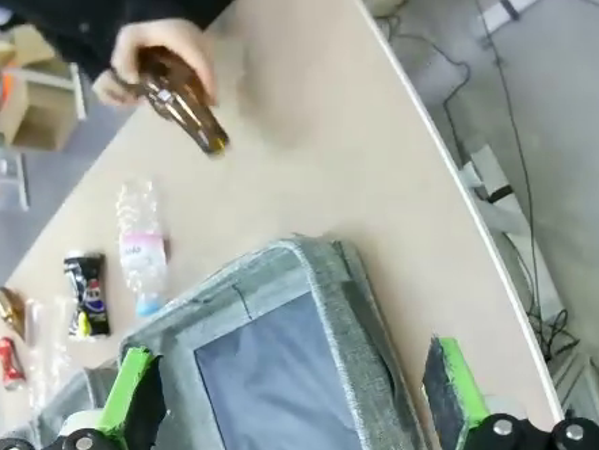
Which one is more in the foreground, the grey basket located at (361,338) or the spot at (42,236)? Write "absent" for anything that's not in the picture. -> The grey basket located at (361,338)
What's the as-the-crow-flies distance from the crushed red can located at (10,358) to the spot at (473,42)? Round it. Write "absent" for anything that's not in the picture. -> 139 cm
